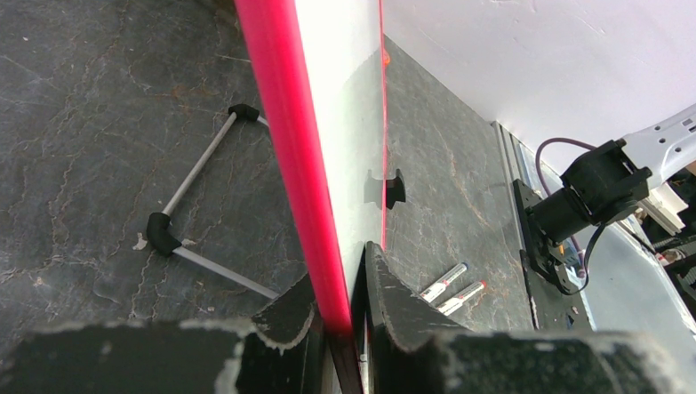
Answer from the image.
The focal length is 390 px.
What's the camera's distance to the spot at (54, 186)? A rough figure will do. 20cm
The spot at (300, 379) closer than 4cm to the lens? No
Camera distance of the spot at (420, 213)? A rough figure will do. 39cm
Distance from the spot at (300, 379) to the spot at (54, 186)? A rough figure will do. 20cm
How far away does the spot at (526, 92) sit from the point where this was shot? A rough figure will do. 75cm
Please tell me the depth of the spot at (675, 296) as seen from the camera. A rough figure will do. 82cm
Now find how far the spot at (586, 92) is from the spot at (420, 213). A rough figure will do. 55cm
